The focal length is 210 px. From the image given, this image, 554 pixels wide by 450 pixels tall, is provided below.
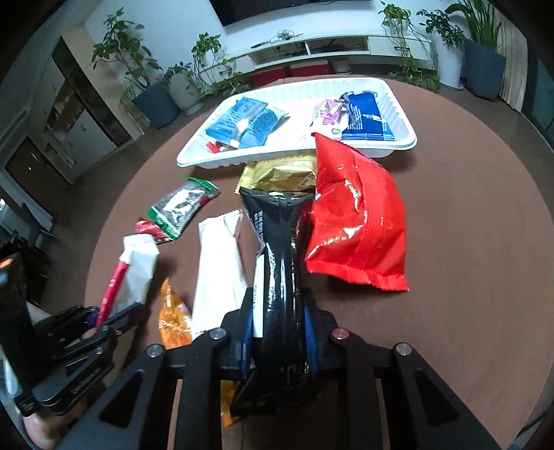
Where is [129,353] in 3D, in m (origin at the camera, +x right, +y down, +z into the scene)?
(-0.146, 0.111, 0.149)

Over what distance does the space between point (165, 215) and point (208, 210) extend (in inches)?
1.98

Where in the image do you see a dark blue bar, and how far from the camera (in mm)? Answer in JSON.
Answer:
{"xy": [367, 117], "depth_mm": 172}

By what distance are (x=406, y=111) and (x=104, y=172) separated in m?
3.170

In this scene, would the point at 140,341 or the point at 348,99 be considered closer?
the point at 140,341

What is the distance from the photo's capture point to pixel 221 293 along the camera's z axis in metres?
0.141

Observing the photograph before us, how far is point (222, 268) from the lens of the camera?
0.502 ft

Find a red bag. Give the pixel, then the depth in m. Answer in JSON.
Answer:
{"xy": [357, 221], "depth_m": 0.101}

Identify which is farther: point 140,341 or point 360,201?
point 140,341

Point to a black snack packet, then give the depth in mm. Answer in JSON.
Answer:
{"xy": [280, 249], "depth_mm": 97}

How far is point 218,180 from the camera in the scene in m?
0.226

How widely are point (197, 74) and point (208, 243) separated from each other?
200.4 cm

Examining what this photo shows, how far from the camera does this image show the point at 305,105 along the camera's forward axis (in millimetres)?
261

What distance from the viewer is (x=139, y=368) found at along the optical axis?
5.0 cm

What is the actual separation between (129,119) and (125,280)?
2.881 m

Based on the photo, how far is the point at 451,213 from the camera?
5.05 inches

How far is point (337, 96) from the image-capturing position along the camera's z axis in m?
0.250

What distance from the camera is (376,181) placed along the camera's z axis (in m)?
0.110

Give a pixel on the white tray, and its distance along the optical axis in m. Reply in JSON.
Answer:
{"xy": [395, 105], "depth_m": 0.171}

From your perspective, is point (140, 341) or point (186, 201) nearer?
point (140, 341)

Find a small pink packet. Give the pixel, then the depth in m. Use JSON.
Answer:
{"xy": [329, 110], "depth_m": 0.196}

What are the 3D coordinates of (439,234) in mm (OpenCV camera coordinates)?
(120, -5, 125)
